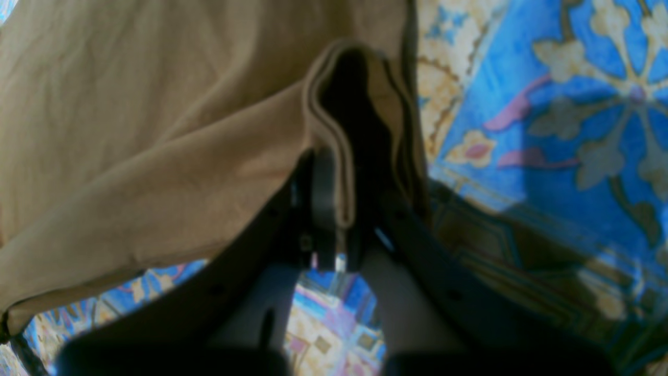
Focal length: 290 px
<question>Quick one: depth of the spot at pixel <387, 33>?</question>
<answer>It's about 3.9 inches away.</answer>
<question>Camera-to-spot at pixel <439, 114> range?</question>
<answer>Estimated at 4.2 inches.</answer>
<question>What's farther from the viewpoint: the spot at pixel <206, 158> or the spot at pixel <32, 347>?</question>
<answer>I'd go with the spot at pixel <32, 347>.</answer>
